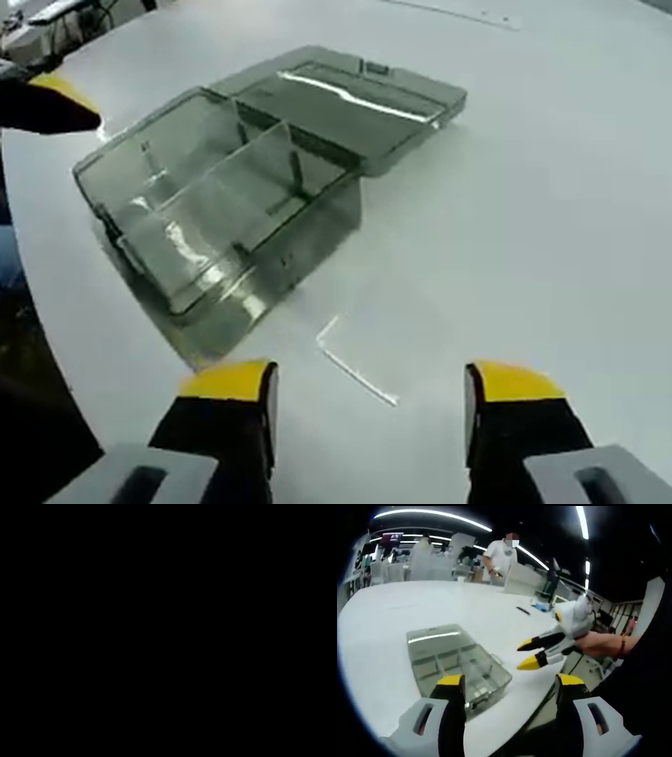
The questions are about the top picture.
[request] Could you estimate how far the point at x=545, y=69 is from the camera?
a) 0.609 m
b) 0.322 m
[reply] b) 0.322 m
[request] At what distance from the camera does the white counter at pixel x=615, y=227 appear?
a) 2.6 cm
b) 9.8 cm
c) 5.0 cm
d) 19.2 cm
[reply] d) 19.2 cm
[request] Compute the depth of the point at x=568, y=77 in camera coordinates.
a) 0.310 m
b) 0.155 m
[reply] a) 0.310 m
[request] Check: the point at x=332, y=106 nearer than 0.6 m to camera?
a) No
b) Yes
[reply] b) Yes
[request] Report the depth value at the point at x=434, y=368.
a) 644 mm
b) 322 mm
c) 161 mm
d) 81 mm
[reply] c) 161 mm
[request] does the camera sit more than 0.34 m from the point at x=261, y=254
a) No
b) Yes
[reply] a) No
